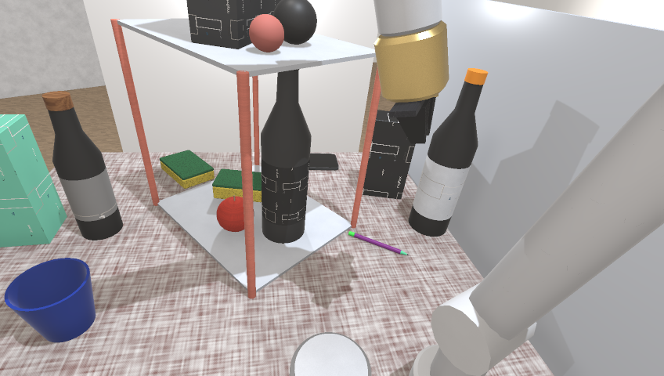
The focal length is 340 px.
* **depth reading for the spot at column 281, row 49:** 415 mm.
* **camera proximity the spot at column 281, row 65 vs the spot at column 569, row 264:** The spot at column 569, row 264.
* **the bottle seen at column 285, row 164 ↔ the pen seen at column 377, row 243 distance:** 228 mm.
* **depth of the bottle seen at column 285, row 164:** 493 mm.
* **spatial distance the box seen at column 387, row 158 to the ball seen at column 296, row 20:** 349 mm.
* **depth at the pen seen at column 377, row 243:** 601 mm.
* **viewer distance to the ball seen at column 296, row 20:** 411 mm.
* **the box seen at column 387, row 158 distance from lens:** 686 mm.
